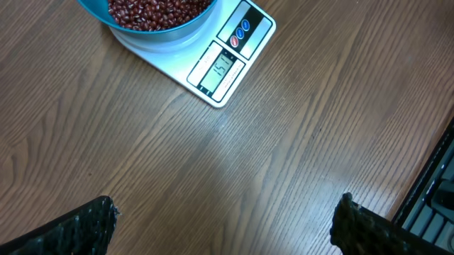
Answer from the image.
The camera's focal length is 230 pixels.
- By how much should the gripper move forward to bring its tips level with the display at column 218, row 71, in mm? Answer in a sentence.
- The forward offset of the display at column 218, row 71 from the gripper's fingertips along the approach axis is 244 millimeters.
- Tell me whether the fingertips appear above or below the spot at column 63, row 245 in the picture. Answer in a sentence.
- In the picture, the fingertips are above the spot at column 63, row 245.
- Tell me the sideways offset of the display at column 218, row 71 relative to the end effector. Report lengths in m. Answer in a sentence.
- Seen from the wrist camera, the display at column 218, row 71 is offset from the fingertips by 0.013 meters left.
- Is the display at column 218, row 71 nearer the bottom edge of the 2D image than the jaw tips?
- No.
